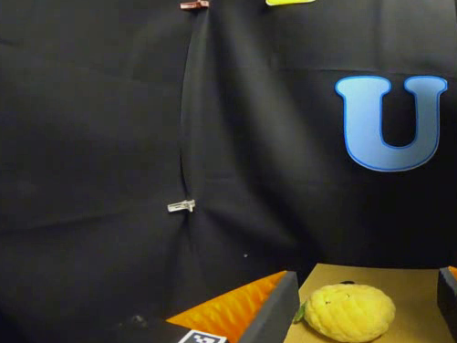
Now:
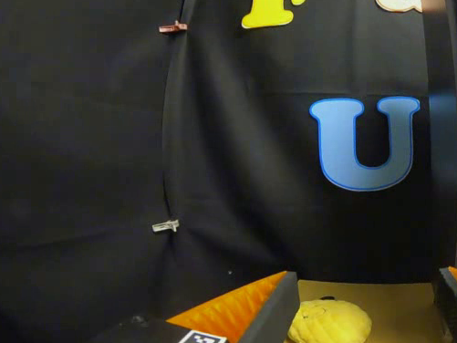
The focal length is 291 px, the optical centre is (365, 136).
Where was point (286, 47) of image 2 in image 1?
[312, 25]
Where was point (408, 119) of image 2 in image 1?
[435, 99]
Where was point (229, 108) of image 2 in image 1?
[252, 84]
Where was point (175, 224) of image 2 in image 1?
[191, 204]
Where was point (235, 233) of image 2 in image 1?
[254, 213]
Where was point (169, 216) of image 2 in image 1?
[185, 196]
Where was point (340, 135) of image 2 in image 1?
[366, 113]
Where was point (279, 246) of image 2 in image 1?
[299, 228]
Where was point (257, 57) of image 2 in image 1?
[282, 34]
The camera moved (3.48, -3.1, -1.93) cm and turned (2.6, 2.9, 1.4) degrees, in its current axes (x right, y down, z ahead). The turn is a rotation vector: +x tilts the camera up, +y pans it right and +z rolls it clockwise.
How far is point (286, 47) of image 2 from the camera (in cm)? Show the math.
Match in image 1: (312, 25)
Lens distortion: too large to triangulate
Depth by eye ~ 85.3 cm
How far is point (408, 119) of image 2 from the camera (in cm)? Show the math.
Match in image 1: (435, 99)
Lens distortion: too large to triangulate
Depth by eye ~ 83.6 cm
